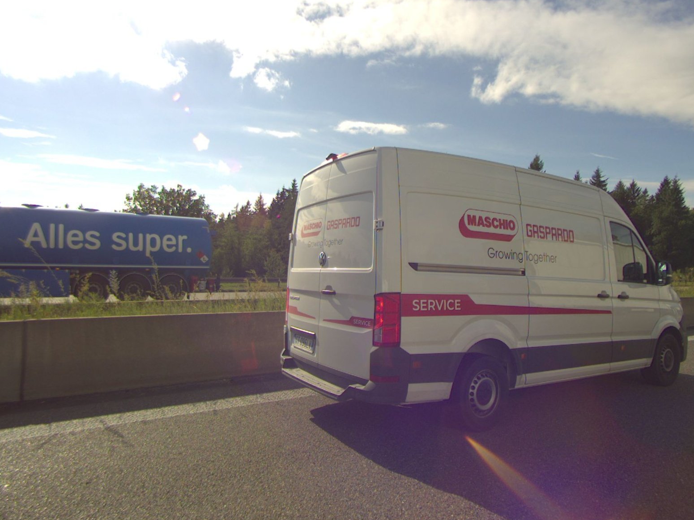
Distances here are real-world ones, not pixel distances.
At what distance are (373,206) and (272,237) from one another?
0.89 meters

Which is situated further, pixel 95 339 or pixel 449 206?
pixel 95 339

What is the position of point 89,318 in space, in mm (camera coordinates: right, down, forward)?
(-3167, 690, 5261)

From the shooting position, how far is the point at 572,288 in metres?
5.02

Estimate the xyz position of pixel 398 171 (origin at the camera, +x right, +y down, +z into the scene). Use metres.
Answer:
(0.43, -0.72, 3.78)

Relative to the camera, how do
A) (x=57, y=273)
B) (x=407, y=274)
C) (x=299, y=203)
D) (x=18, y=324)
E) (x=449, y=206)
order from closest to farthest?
(x=299, y=203) → (x=407, y=274) → (x=449, y=206) → (x=18, y=324) → (x=57, y=273)

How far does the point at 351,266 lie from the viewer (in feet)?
11.3

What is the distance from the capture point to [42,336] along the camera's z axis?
494 centimetres

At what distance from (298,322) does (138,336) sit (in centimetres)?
333

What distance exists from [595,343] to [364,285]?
131 inches

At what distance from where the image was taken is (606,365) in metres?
5.40

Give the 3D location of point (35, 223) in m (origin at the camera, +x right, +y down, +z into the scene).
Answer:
(-10.14, -1.13, 13.90)

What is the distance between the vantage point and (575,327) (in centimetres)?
502

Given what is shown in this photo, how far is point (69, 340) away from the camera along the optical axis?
5083 millimetres

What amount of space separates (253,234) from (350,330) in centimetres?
105

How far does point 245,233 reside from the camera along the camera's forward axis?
3.57m

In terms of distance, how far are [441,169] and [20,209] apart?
15.2 meters

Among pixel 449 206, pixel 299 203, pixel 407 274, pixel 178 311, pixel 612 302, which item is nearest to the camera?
pixel 299 203

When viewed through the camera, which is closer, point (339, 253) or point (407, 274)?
point (339, 253)

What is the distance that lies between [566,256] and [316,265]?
3219mm

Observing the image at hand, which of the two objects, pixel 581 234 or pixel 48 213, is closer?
pixel 581 234

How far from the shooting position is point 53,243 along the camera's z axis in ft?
46.4

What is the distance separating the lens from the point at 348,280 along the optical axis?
344 cm
